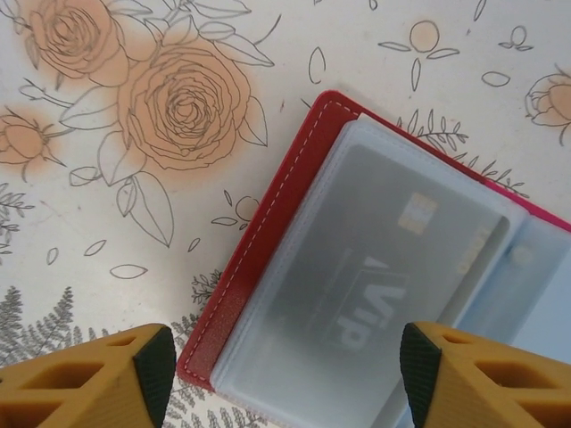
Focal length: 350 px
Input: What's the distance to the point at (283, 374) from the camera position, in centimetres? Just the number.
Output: 11.6
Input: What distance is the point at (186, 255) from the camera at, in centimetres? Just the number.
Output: 11.7
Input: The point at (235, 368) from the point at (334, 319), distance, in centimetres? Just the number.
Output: 3.7
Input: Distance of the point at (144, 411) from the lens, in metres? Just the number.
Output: 0.077
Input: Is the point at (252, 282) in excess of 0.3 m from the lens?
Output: No
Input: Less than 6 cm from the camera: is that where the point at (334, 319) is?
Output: No
